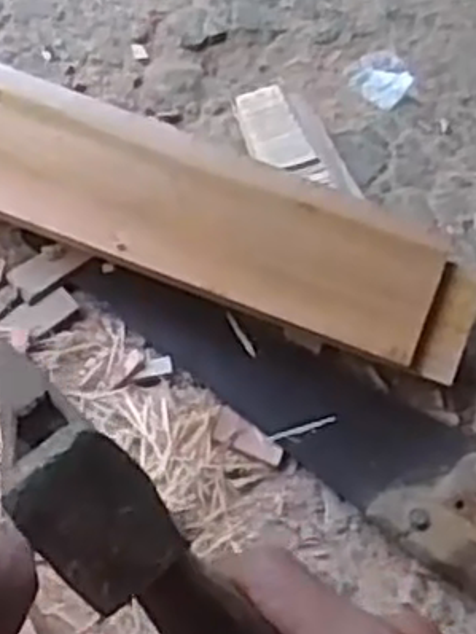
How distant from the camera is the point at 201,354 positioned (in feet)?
2.704

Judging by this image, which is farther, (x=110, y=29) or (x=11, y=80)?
(x=110, y=29)

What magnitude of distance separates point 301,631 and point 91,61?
734mm

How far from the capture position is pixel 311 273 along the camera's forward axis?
0.806 meters

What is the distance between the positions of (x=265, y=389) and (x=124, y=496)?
55.9 centimetres

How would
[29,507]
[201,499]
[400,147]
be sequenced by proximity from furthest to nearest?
[400,147], [201,499], [29,507]

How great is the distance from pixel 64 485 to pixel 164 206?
1.836 ft

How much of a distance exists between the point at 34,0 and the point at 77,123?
21.5 cm

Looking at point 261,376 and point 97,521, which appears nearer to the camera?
point 97,521

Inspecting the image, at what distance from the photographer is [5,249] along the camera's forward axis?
835 mm

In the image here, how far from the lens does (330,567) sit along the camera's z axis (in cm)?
77.6

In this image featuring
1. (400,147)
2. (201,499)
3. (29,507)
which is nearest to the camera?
(29,507)

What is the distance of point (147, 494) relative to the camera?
26.3cm

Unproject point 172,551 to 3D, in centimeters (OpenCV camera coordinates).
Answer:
(-1.7, 6.1, 26.3)

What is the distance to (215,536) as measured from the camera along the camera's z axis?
2.513 feet

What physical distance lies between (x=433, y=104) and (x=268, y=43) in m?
0.164

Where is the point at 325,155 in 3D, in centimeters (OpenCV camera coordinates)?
(7.5, -13.9, 89.5)

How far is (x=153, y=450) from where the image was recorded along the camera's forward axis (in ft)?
2.551

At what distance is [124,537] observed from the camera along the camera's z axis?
261mm

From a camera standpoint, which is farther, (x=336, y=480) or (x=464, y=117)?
(x=464, y=117)

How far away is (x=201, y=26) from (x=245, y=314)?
1.001 feet

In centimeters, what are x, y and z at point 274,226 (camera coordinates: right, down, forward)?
(2.8, -7.0, 80.6)

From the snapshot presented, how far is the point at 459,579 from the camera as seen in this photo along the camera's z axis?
0.760 m
